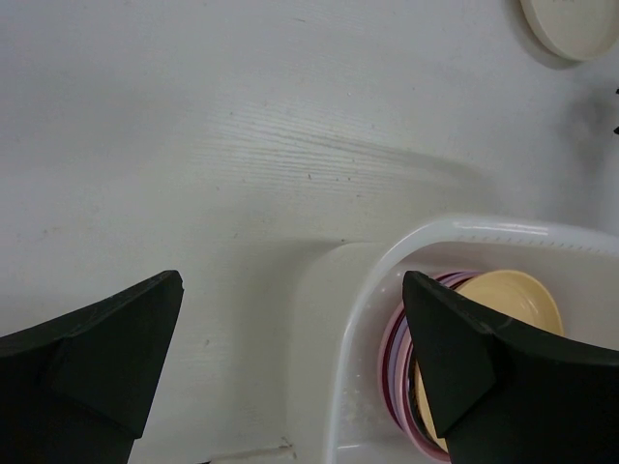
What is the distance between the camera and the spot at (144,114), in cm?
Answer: 30.9 cm
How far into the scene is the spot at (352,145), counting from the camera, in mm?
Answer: 382 mm
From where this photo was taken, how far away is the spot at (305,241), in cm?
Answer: 36.8 cm
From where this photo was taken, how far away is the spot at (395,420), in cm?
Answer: 38.9 cm
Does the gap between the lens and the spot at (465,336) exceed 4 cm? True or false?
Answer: true
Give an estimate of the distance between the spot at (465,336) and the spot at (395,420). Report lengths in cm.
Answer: 34.3 cm
